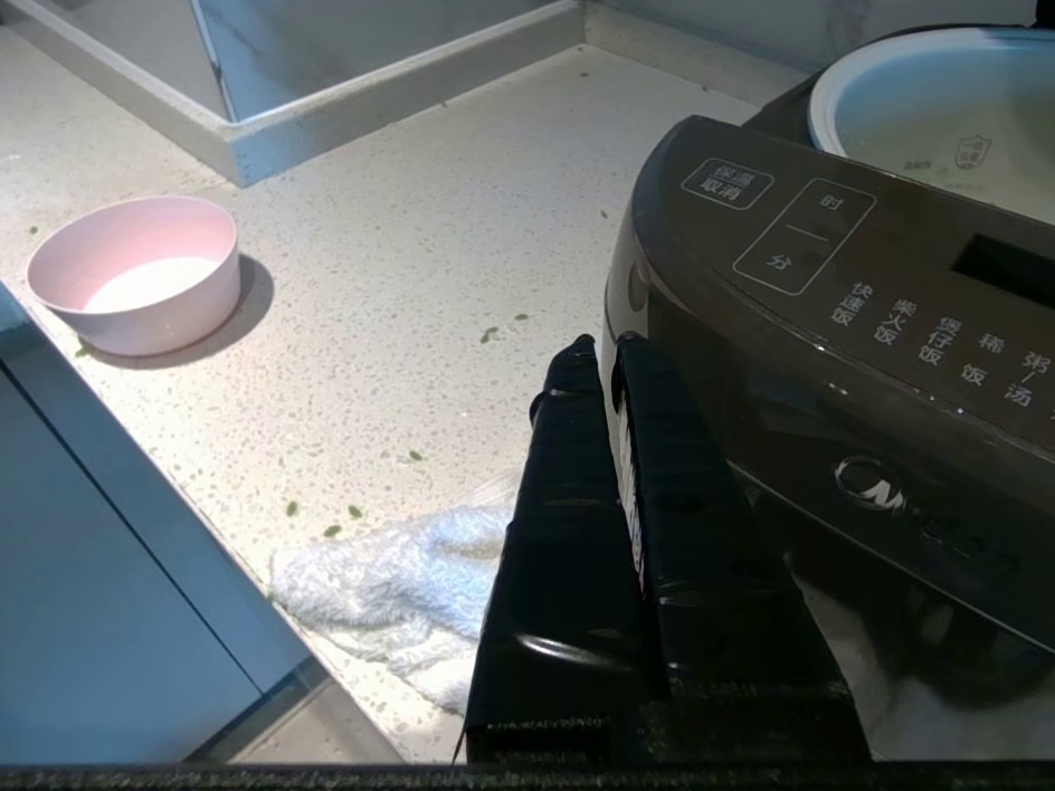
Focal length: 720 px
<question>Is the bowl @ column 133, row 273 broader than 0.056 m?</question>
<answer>Yes</answer>
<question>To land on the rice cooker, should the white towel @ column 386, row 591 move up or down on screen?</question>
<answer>up</answer>
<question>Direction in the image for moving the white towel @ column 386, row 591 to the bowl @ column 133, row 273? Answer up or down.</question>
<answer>up</answer>
